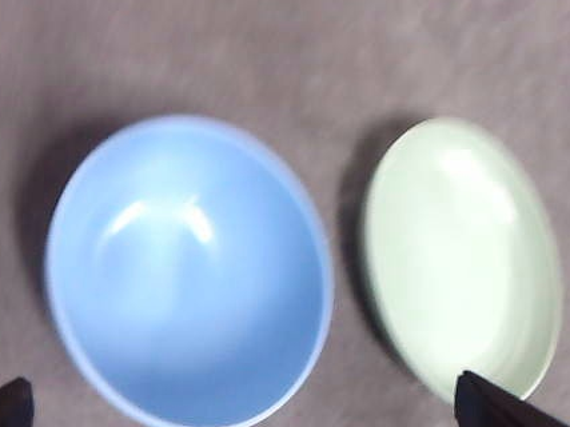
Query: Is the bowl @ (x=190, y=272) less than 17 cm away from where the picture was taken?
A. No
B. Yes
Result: A.
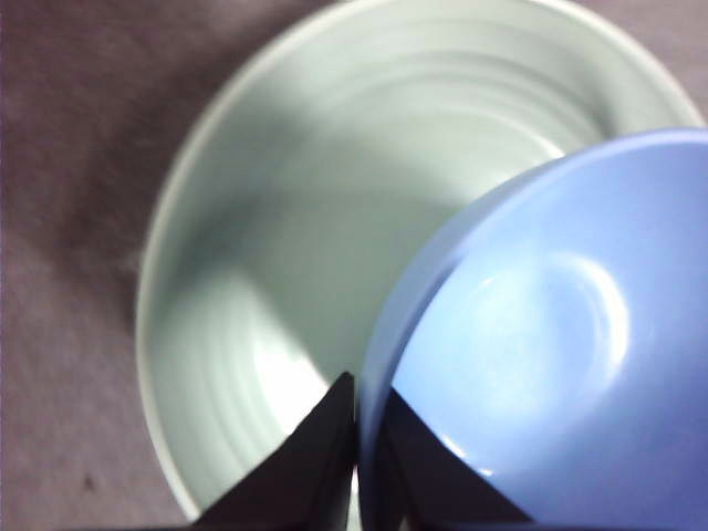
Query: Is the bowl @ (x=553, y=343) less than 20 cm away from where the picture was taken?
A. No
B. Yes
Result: B.
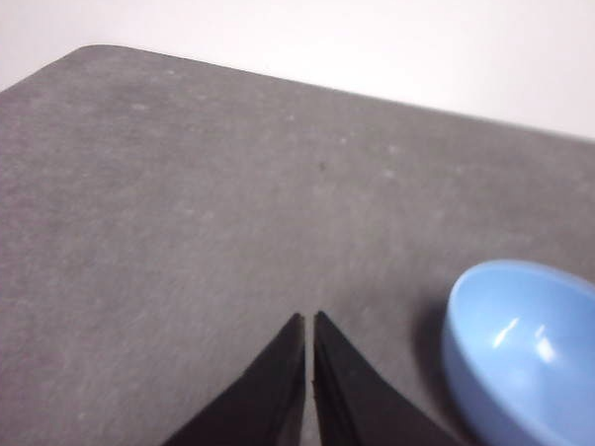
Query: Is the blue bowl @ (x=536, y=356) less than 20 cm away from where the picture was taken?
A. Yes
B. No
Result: B.
